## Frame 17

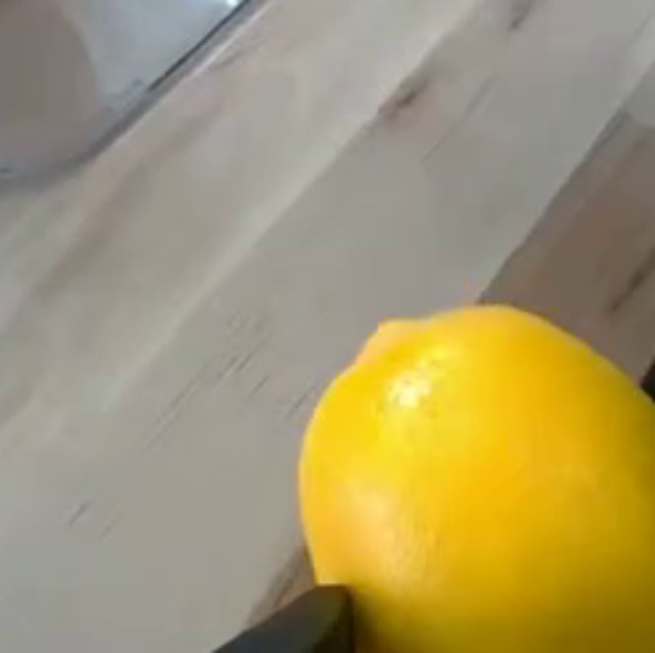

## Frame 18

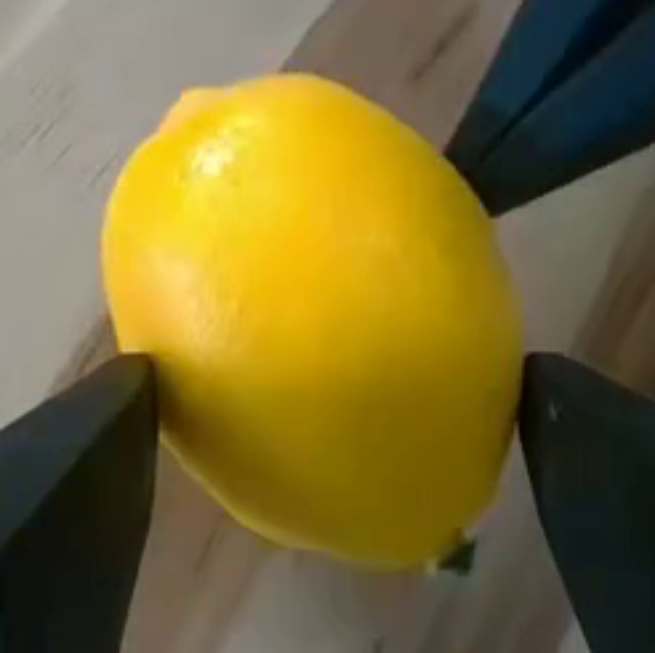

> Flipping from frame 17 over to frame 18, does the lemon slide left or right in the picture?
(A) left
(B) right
A
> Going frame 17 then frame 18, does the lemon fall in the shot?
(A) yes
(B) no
B
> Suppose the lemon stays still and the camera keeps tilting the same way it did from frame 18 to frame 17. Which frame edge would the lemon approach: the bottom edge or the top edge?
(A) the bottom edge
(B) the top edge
A
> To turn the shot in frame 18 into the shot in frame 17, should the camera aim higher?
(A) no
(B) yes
B
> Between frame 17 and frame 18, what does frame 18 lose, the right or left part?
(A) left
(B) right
A
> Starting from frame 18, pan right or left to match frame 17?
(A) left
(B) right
A
